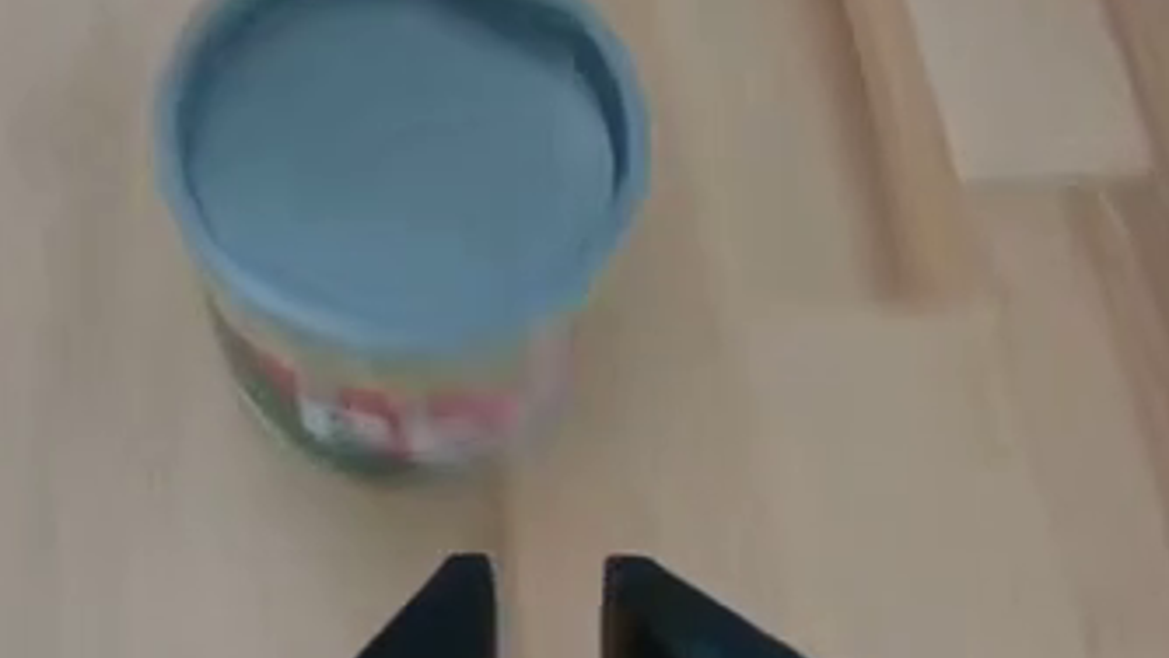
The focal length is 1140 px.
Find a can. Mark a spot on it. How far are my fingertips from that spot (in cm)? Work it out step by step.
Where the fingertips would meet: at (569, 598), depth ≈ 10.9 cm
Can: at (404, 117), depth ≈ 15.4 cm
Ahead = object depth - fingertip depth = 15.4 - 10.9 = 4.5 cm
Right of the fingertips ≈ -1.8 cm
Down from the fingertips ≈ -5.7 cm
Distance = sqrt(ahead^2 + right^2 + down^2) = sqrt(4.5^2 + (-1.8)^2 + (-5.7)^2) = 7.5 cm
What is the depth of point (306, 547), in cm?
18.5
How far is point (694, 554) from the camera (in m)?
0.189
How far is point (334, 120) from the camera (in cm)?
15.3
